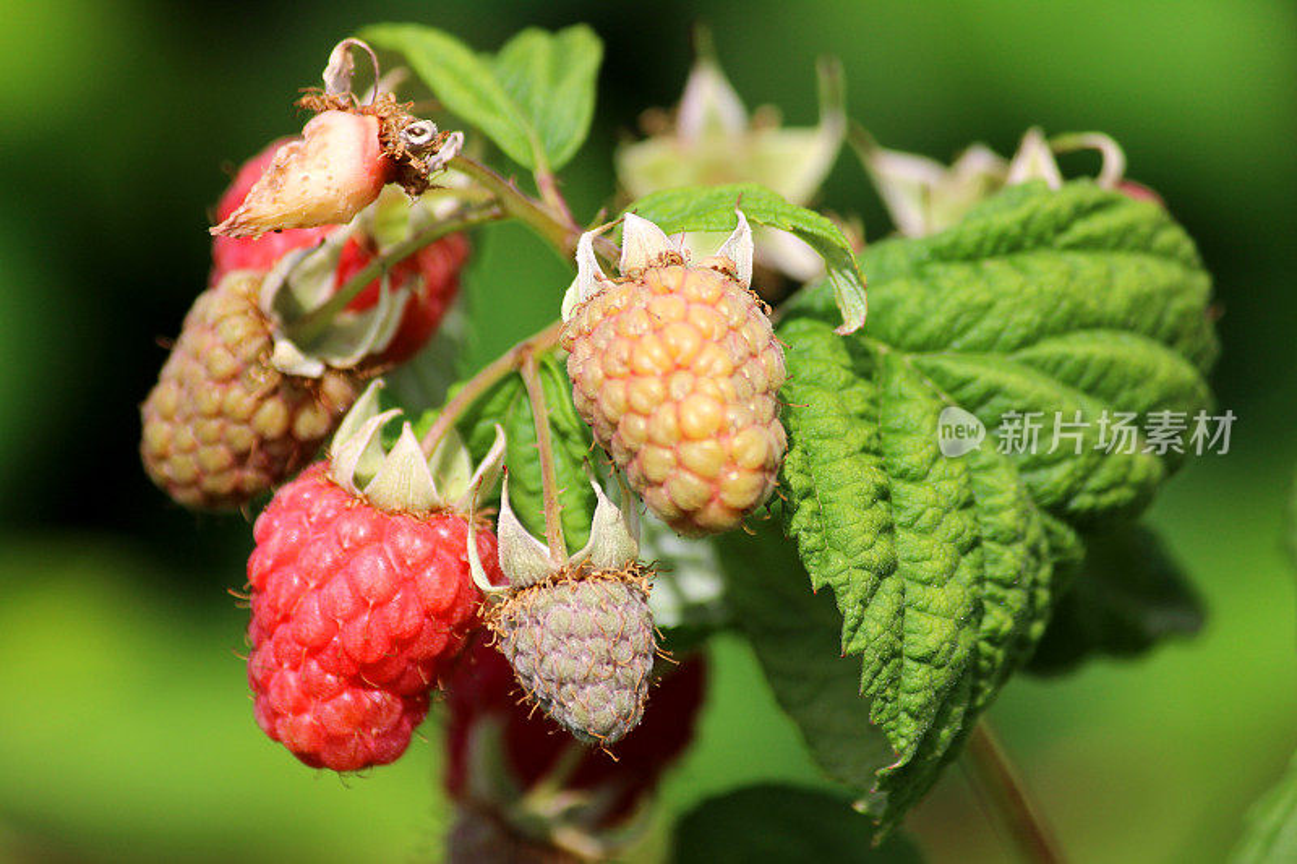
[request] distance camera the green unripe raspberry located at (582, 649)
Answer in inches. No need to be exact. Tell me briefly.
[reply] 6 inches.
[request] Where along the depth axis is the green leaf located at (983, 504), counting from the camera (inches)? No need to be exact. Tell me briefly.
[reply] Approximately 7 inches.
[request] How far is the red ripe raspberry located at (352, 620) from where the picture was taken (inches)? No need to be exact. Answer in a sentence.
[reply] That's 6 inches.
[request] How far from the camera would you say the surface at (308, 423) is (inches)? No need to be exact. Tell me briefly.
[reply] Roughly 7 inches from the viewpoint.
